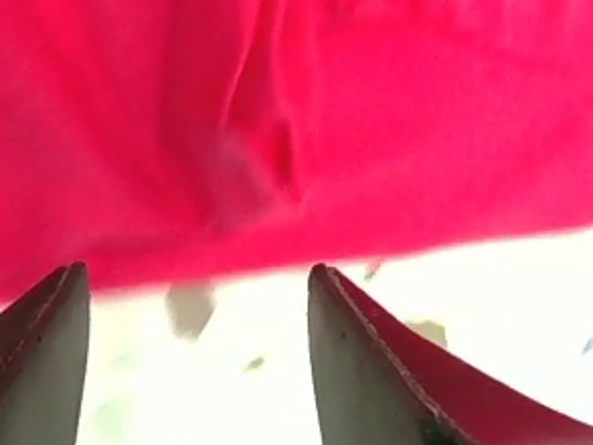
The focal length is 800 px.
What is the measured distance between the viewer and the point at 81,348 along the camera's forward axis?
0.458 ft

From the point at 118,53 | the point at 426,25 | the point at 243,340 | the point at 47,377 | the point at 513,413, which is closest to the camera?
the point at 513,413

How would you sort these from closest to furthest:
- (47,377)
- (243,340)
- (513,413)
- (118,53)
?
1. (513,413)
2. (47,377)
3. (118,53)
4. (243,340)

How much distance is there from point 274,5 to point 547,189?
0.319ft

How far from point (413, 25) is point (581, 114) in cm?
5.6

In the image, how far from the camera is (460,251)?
0.743 feet

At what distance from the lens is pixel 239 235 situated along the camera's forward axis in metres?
0.191

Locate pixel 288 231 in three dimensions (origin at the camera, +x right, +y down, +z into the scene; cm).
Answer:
(-0.2, 0.2, 19.5)

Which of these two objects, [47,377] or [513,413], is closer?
[513,413]

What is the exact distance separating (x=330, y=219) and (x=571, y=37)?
74 mm

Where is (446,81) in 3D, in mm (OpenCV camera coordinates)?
(35, -34, 195)

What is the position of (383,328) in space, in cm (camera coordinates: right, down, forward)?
(1.2, 1.5, 11.3)

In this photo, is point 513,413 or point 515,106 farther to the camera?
point 515,106

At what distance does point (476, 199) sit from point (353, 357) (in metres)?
0.112

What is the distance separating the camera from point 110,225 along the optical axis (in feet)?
0.581

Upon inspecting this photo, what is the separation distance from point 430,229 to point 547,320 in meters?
0.063

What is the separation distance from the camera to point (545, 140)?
21.2 cm

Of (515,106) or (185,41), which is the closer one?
(185,41)

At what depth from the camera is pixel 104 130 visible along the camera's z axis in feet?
0.552

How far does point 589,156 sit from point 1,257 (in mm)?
152

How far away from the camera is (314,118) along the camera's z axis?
18.6cm

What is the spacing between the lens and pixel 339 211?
19.8cm

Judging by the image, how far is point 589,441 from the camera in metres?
0.074
